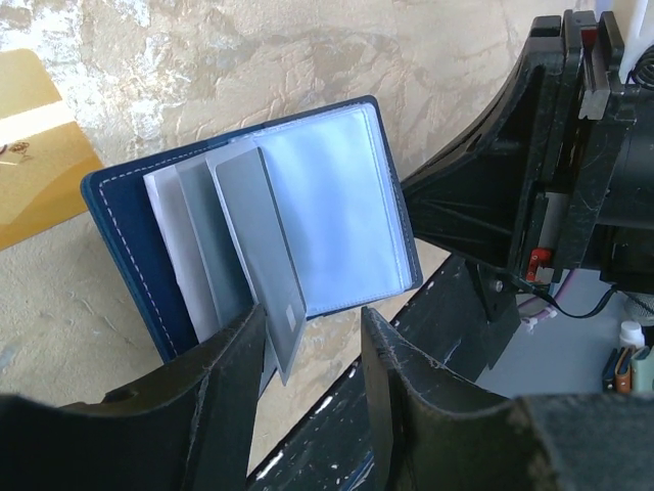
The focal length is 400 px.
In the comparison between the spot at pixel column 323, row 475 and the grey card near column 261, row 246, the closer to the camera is the grey card near column 261, row 246.
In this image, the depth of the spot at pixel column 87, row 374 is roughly 15 cm.
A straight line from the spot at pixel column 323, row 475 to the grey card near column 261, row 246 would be 16 cm long.
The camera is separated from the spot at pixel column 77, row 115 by 14 cm.
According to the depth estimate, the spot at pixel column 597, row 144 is 13 cm from the camera.
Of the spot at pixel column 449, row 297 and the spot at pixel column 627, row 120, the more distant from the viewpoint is the spot at pixel column 449, row 297.
